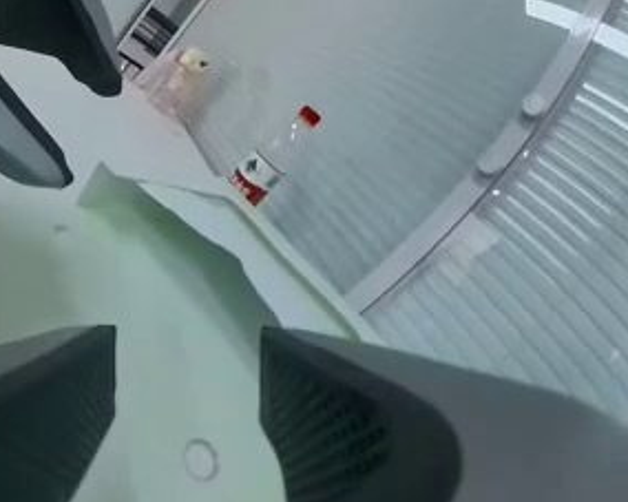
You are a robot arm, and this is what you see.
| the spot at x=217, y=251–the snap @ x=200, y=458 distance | 23.3 centimetres |
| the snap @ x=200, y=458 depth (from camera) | 20.4 centimetres |
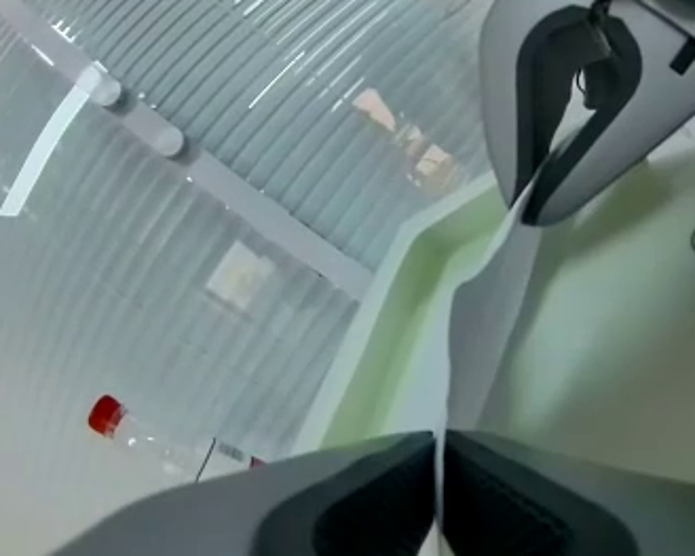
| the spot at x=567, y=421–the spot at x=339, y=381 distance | 16.1 centimetres |
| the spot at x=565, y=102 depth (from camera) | 12.1 centimetres |
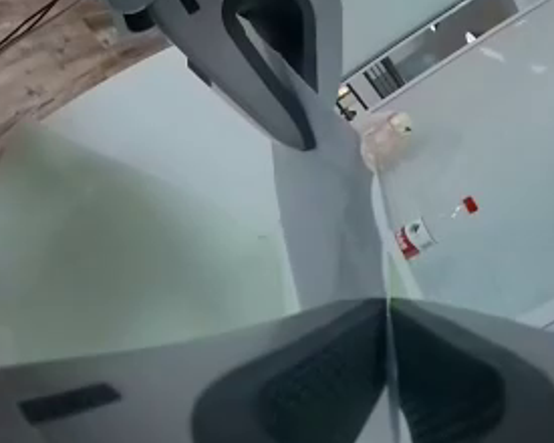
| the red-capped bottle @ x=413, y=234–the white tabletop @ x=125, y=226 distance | 45.6 centimetres |
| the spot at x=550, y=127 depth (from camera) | 49.2 centimetres |
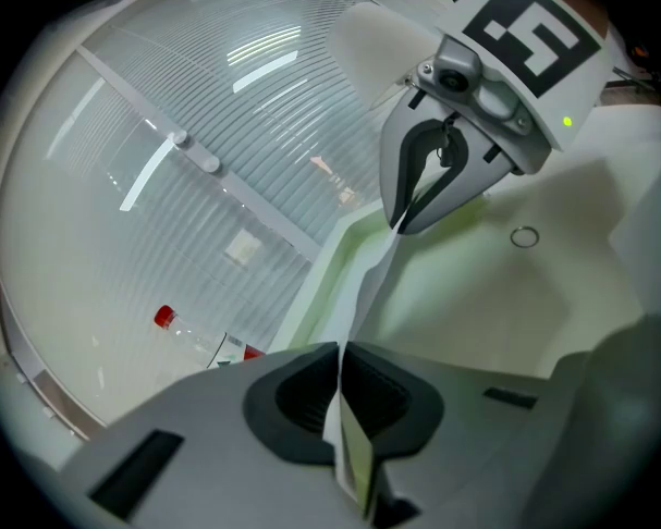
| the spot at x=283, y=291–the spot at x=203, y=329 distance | 17.2 centimetres |
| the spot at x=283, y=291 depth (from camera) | 34.3 centimetres |
